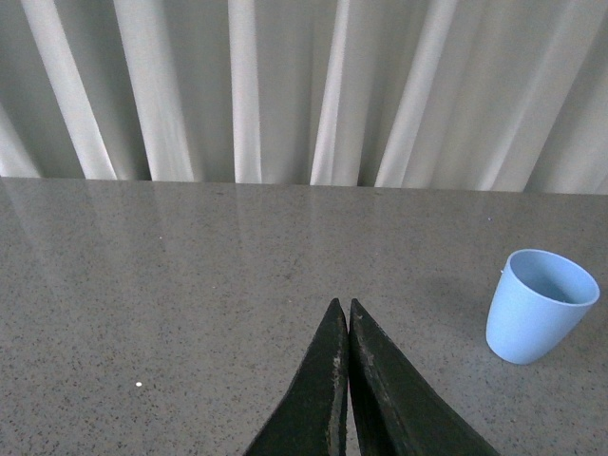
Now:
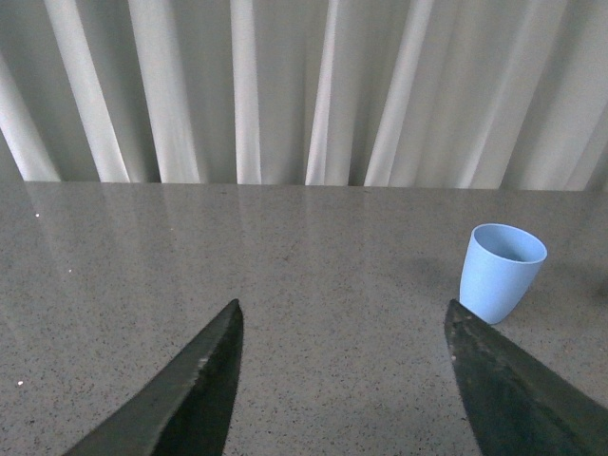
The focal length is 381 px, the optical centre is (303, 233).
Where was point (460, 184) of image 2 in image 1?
[481, 186]
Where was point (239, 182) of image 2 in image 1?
[238, 181]
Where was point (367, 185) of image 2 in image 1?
[378, 186]
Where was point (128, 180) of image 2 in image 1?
[115, 176]
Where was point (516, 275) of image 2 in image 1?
[561, 318]
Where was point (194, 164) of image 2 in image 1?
[187, 161]
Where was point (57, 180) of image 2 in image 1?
[36, 177]
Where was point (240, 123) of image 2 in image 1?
[238, 116]
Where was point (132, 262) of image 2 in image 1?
[114, 279]
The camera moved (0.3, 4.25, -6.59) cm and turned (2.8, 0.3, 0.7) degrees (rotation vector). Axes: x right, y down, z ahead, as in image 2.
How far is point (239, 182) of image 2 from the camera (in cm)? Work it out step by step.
In image 1: (238, 181)
Lens distortion: small
With the camera's turn undone = (238, 181) rotated by (-2.8, -0.3, -0.7) degrees = (236, 201)
Disparity in y = 201 - 182 = 19 px
Pixels from centre = 201 - 233 = -32 px
Depth = (focal length * move down - pixels from centre * move ahead) / disparity = (381 * 4.25 - (-32) * (-6.59)) / 19 = (1619.25 - 210.88) / 19 = 1408.37 / 19 = 74.1 cm
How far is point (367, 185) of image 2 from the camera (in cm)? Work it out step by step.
In image 1: (378, 186)
Lens distortion: small
With the camera's turn undone = (378, 186) rotated by (-2.8, -0.3, -0.7) degrees = (375, 204)
Disparity in y = 204 - 185 = 19 px
Pixels from centre = 204 - 233 = -29 px
Depth = (focal length * move down - pixels from centre * move ahead) / disparity = (381 * 4.25 - (-29) * (-6.59)) / 19 = (1619.25 - 191.11) / 19 = 1428.14 / 19 = 75.2 cm
